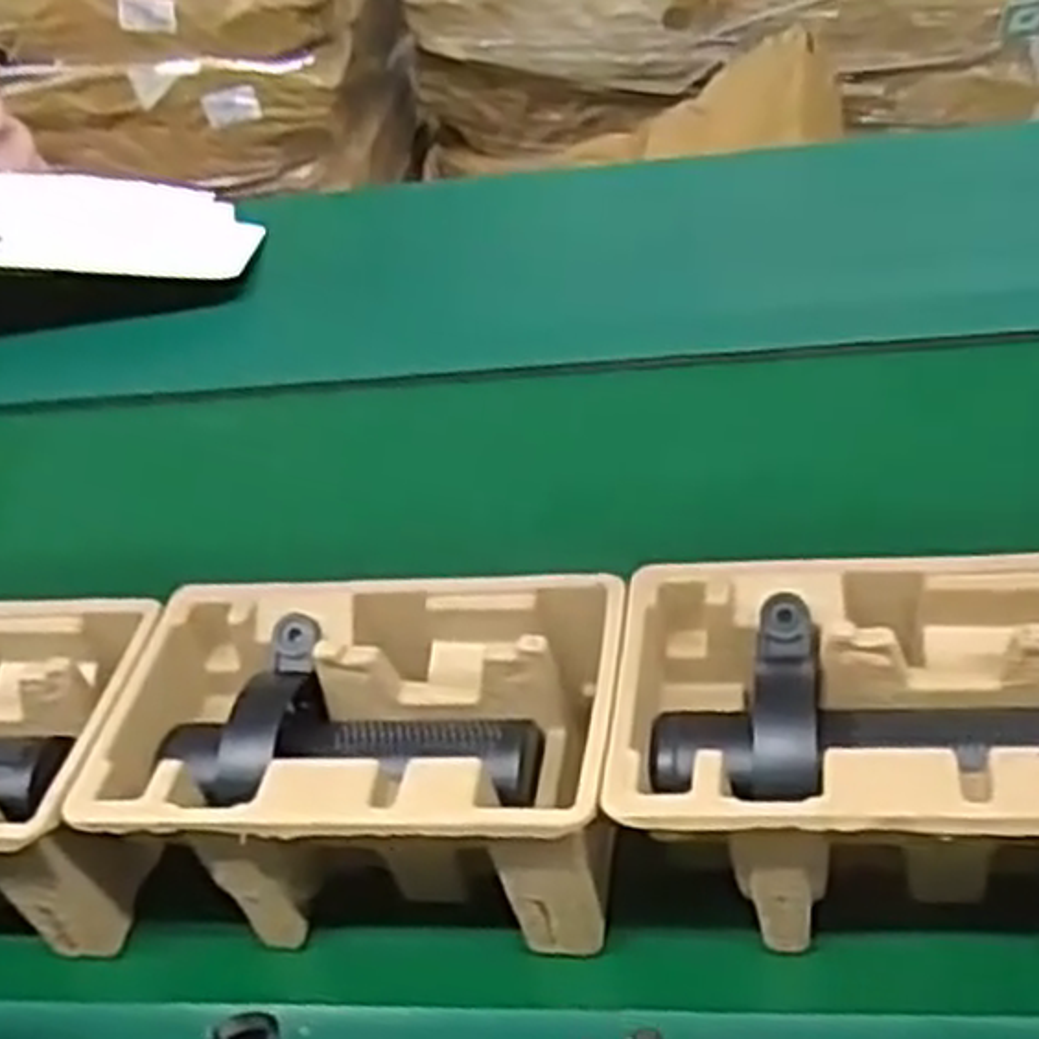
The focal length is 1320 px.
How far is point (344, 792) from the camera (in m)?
0.554
